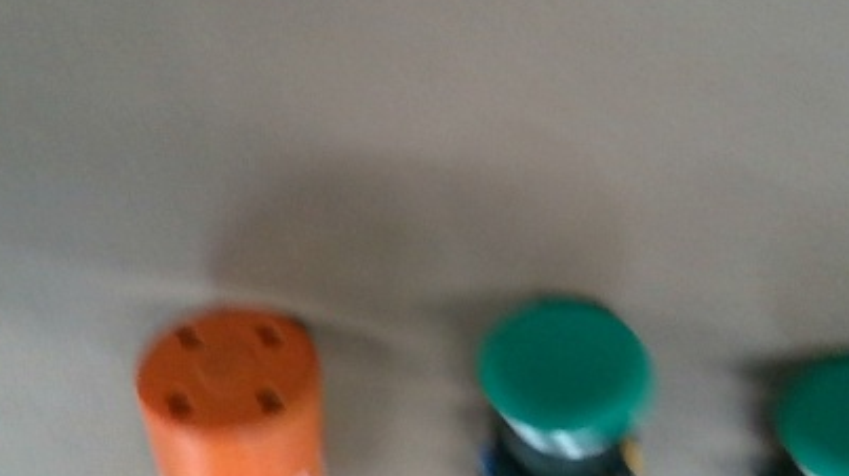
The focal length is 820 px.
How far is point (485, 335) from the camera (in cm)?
20.6
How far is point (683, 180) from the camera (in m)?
0.167
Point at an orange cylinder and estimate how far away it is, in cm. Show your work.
Pixel: (230, 382)
Edges: (162, 475), (321, 437)
Size in pixels = √((321 − 162)² + (475 − 437)²) = 163 px
Physical size ≈ 4.1 cm
Depth = focal length × physical size ÷ size in pixels = 820 × 4.1 ÷ 163 = 20.6 cm
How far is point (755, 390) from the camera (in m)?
0.205
